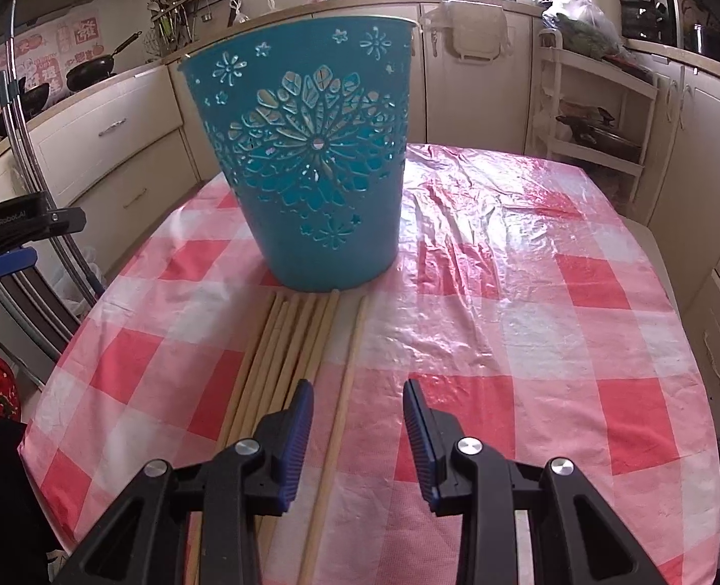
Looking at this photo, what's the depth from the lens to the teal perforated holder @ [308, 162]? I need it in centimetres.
Looks like 13.6 centimetres.
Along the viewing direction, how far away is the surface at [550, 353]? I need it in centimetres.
I'd say 14.9 centimetres.
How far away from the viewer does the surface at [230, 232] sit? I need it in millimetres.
About 271 millimetres.
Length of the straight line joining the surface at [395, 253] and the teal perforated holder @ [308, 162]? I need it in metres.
Roughly 0.097 metres in a straight line.
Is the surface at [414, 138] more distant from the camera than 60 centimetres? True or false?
true
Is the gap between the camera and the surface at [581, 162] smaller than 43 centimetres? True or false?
false
